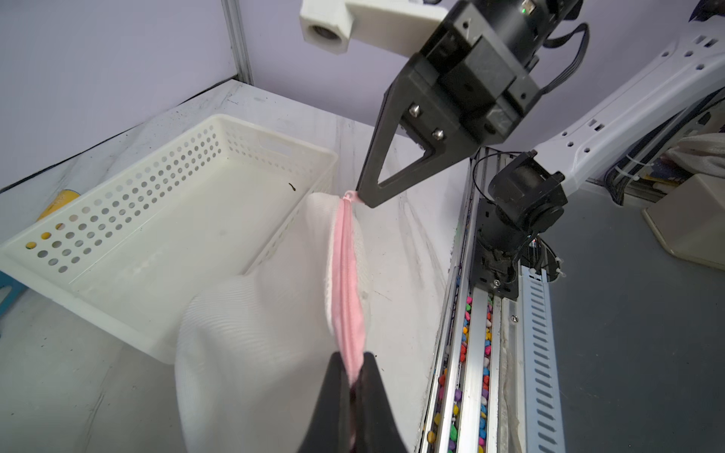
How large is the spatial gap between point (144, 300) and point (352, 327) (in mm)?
370

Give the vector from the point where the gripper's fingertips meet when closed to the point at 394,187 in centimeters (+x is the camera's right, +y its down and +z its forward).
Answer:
(2.6, -7.4, 8.2)

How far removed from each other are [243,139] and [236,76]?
434 millimetres

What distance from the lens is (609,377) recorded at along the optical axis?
1.090 feet

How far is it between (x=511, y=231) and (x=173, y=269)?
501 millimetres

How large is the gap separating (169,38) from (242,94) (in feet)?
0.586

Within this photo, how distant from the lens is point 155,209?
0.411 m

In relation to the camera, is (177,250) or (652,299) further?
(652,299)

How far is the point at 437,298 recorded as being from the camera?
379 mm

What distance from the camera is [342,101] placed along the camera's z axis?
0.729 metres

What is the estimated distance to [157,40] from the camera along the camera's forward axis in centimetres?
54.8

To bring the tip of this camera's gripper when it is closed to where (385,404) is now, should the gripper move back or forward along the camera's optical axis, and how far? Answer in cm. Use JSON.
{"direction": "back", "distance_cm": 2.7}

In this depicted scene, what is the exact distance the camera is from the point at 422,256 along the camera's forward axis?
1.387 feet

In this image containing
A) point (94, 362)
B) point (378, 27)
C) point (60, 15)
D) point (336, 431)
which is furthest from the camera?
point (60, 15)

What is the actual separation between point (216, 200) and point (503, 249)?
19.57 inches

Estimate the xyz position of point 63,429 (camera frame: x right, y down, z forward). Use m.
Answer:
(-0.285, 0.188, 0.246)

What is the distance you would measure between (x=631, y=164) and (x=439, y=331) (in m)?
0.579

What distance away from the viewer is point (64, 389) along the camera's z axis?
265 millimetres

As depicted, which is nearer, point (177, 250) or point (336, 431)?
point (336, 431)

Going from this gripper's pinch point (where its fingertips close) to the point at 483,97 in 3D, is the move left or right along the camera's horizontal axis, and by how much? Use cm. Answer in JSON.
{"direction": "right", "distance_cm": 6.9}

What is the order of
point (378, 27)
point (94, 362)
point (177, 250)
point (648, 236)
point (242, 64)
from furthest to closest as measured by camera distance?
point (242, 64), point (648, 236), point (177, 250), point (94, 362), point (378, 27)

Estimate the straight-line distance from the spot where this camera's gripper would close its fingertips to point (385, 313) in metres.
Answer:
0.271

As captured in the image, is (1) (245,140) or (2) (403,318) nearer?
(2) (403,318)

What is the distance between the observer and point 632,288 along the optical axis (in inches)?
16.69

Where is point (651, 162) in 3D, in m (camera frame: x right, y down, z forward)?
(0.624, -0.119, 0.536)

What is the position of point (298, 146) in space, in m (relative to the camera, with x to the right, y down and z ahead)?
(-0.102, -0.126, 0.447)

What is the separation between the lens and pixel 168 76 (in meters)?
0.590
